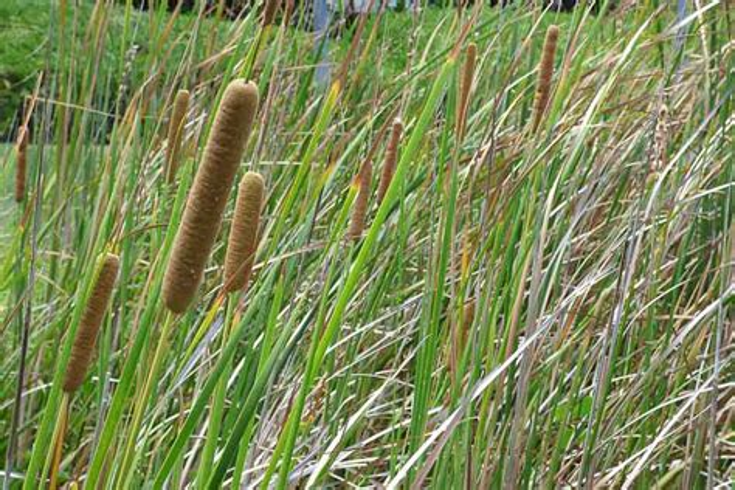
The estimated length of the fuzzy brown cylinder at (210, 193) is eighteen centimetres.
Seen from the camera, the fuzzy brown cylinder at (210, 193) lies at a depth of one hundred forty-four centimetres.
